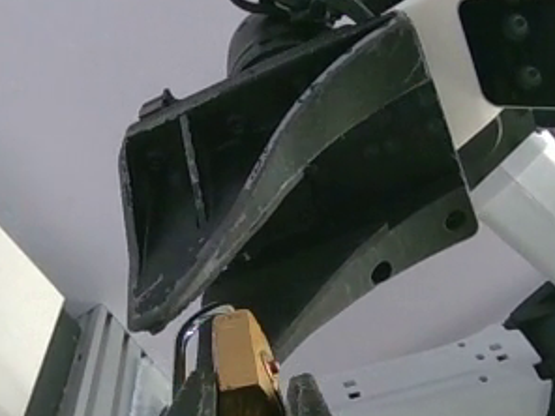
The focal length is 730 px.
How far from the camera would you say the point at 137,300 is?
0.20 m

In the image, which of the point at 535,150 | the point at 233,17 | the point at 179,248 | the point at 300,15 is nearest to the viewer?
the point at 179,248

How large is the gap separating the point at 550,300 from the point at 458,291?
1.069 ft

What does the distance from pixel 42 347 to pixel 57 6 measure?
30.5cm

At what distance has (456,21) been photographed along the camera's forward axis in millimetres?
257

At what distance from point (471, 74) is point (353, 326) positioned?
0.59 m

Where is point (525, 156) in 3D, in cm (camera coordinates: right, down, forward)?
(12.5, -2.5, 37.3)

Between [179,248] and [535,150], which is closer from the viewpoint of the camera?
[179,248]

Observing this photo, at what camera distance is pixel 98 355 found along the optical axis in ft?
2.28

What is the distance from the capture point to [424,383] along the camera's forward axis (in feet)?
1.56

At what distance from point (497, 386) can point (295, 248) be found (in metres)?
0.28

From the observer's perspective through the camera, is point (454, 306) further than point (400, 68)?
Yes

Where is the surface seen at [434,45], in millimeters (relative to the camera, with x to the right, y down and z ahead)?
(54, -55, 259)

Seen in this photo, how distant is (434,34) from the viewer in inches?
10.15

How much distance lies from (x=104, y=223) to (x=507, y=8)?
571mm

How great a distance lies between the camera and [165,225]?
0.22 metres

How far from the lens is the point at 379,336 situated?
82.9 cm

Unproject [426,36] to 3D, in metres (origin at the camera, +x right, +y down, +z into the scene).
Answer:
(0.051, -0.058, 0.258)

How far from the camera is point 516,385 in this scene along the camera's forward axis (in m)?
0.47

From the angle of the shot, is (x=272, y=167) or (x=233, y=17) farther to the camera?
(x=233, y=17)

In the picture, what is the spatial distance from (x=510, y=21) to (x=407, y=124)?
0.04 meters

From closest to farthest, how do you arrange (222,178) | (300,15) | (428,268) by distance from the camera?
(222,178), (300,15), (428,268)

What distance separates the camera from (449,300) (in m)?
0.82
